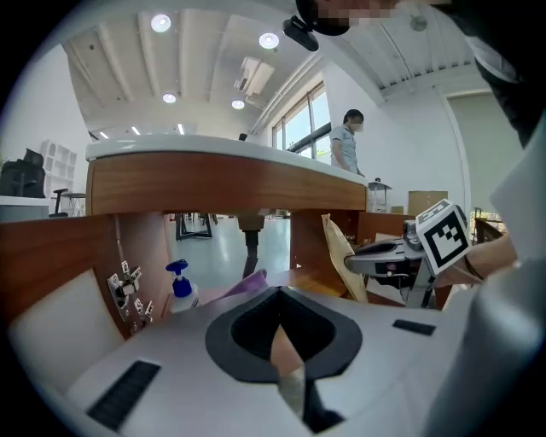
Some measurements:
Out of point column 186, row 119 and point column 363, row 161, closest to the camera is point column 363, row 161.
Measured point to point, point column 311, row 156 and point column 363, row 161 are 1.80 m apart.
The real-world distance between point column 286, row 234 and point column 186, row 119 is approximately 7.20 m.
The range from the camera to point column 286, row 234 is 2.34 m.
